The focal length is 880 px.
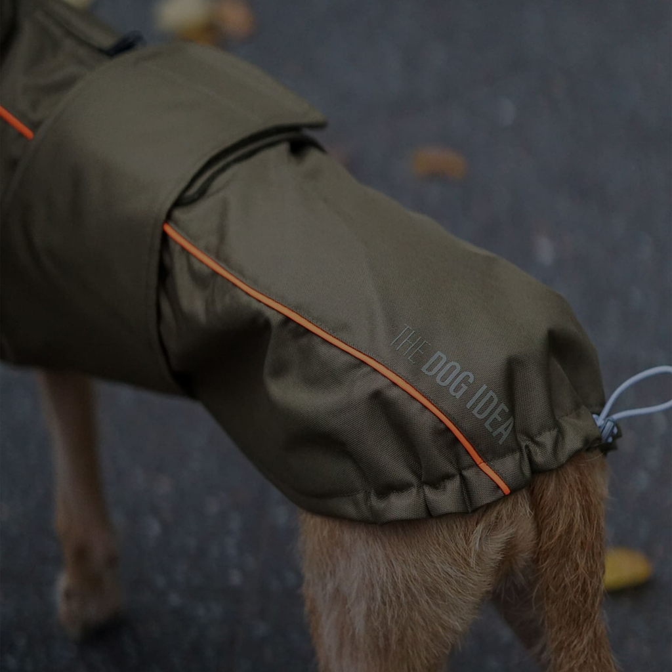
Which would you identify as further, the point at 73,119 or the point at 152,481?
the point at 152,481

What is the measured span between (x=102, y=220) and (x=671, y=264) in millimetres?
2046

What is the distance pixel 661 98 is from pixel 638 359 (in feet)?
3.97

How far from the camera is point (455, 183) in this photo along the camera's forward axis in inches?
123

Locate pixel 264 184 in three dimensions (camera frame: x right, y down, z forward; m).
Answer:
(-0.11, -0.23, 1.35)

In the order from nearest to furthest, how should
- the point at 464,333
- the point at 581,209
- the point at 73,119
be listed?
the point at 464,333 < the point at 73,119 < the point at 581,209

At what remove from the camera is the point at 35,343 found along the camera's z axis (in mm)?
1666

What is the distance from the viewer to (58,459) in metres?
2.08

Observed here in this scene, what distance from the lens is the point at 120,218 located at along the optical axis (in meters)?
1.36

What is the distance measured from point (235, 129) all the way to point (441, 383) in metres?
0.55

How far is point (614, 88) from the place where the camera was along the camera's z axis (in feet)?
10.9

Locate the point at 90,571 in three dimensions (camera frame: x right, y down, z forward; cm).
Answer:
(-59, 57, 211)

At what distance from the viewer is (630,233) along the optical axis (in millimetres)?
2920

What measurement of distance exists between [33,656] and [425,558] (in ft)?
4.39

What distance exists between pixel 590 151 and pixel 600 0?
3.01 feet

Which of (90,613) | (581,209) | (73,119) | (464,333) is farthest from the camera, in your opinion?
(581,209)

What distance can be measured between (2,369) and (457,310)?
78.6 inches

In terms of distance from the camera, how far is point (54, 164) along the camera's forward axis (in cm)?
144

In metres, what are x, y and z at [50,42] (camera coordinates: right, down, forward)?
(-0.52, -0.54, 1.60)

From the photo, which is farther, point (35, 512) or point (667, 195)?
point (667, 195)

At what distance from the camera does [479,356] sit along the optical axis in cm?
115

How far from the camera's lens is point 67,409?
2023 millimetres

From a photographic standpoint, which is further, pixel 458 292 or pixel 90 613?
pixel 90 613
